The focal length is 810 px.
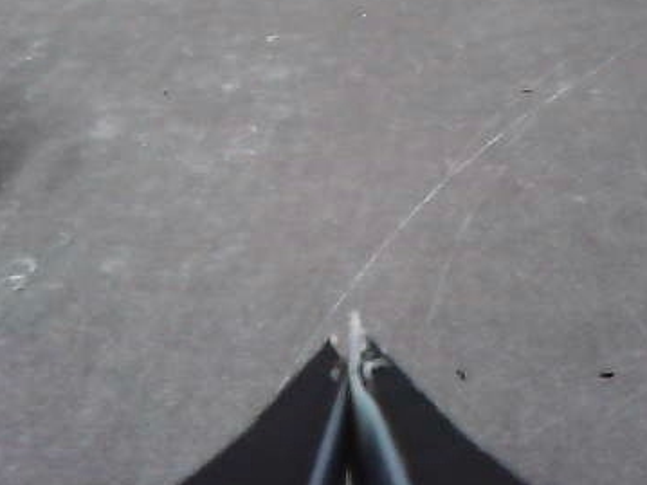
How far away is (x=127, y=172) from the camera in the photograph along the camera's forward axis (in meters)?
0.434

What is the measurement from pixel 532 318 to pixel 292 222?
4.86 inches

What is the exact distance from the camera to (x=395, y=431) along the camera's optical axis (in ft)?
0.318

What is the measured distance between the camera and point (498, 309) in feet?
1.077

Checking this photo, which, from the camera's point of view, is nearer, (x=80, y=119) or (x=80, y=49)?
(x=80, y=119)

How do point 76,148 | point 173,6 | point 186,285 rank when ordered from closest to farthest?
1. point 186,285
2. point 76,148
3. point 173,6

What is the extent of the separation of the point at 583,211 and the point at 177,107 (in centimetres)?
25.0

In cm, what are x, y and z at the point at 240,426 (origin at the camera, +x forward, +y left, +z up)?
(28.6, 2.9, -6.4)

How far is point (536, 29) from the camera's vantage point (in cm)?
57.5

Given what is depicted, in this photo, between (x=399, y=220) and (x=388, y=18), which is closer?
(x=399, y=220)

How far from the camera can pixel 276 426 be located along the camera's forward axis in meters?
0.098

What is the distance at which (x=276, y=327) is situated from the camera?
0.327 meters

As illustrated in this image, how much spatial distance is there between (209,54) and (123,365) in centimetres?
30.3

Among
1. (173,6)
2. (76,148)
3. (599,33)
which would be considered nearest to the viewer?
(76,148)

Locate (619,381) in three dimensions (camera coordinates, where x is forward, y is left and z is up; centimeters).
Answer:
(29.3, -10.7, -5.0)

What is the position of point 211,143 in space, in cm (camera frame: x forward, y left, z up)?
(45.6, 6.3, 5.6)

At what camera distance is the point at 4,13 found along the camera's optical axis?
0.645 m

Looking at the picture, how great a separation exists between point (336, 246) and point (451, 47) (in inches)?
9.66

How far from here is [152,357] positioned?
0.316m

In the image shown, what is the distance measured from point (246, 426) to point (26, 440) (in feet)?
0.243

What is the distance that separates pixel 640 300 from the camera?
32.9cm

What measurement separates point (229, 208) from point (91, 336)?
0.101 meters

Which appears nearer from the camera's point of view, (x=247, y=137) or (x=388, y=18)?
(x=247, y=137)
